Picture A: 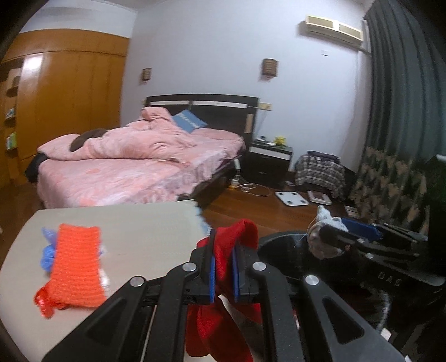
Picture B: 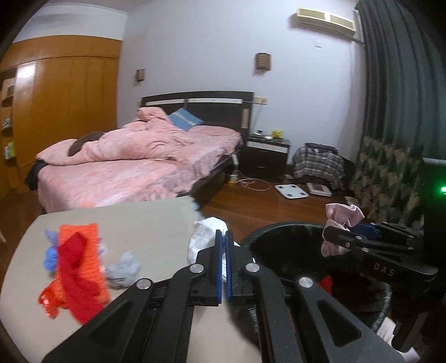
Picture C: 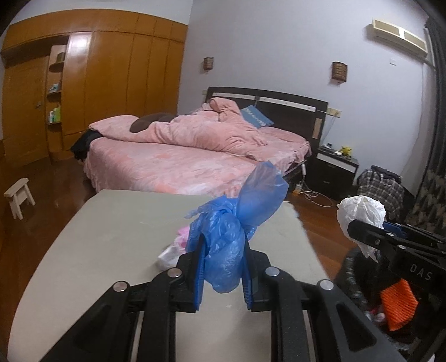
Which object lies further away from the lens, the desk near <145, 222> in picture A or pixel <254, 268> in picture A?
desk near <145, 222> in picture A

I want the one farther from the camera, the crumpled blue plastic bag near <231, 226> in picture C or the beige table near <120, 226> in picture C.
beige table

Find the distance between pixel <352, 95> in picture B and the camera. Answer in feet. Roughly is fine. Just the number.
5

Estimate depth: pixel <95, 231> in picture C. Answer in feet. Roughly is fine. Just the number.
1

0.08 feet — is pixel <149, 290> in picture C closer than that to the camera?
no

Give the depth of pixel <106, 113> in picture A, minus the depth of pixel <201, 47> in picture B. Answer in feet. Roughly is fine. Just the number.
2

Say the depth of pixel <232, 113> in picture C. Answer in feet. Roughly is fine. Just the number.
5

